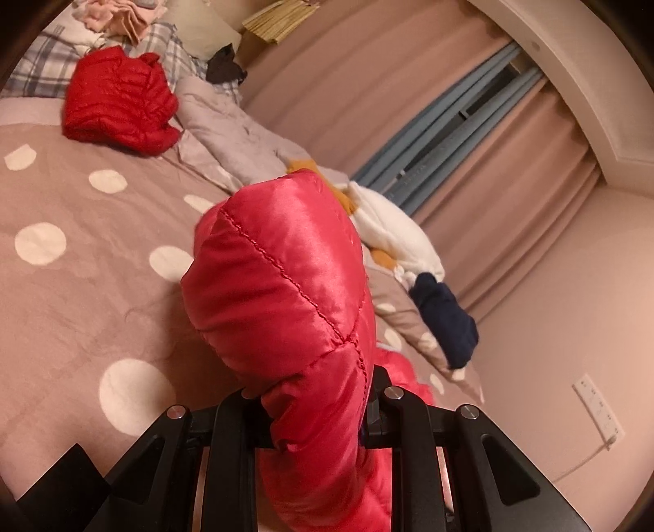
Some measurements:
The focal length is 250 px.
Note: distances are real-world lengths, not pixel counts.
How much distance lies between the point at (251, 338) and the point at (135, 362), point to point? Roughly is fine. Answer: 171 millimetres.
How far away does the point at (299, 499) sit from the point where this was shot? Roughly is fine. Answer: 64 millimetres.
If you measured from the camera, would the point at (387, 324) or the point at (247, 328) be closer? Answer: The point at (247, 328).
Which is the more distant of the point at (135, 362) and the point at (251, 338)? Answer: The point at (135, 362).
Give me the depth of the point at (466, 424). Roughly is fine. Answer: 60 millimetres.
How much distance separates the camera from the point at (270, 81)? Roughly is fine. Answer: 1110 millimetres.
